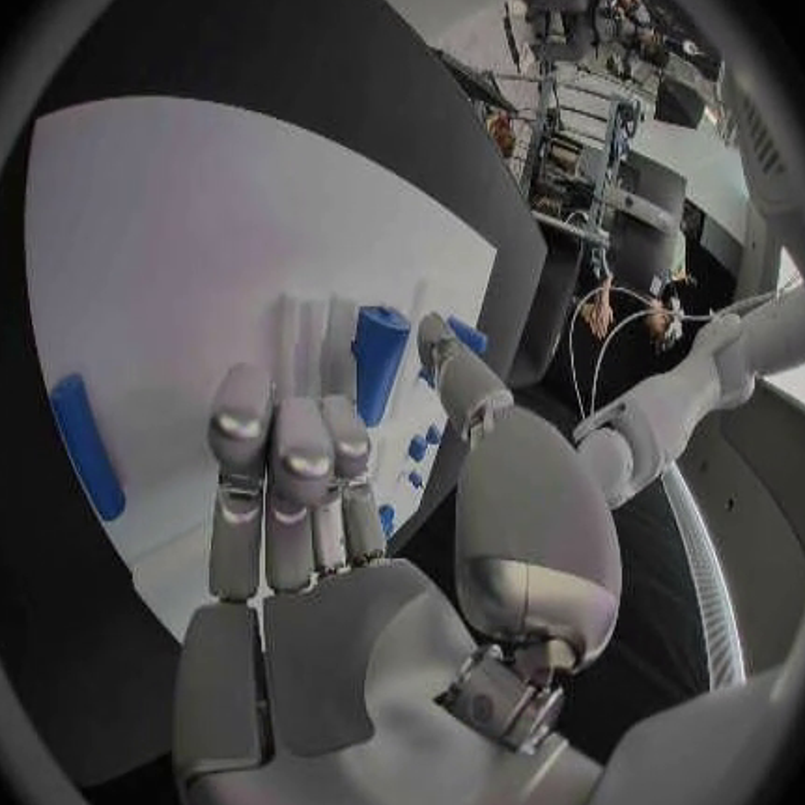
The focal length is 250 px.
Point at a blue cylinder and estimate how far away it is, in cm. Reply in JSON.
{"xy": [381, 333], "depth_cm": 13.6}
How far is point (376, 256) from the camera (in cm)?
15.0
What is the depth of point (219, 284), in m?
0.09
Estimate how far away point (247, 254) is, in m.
0.09
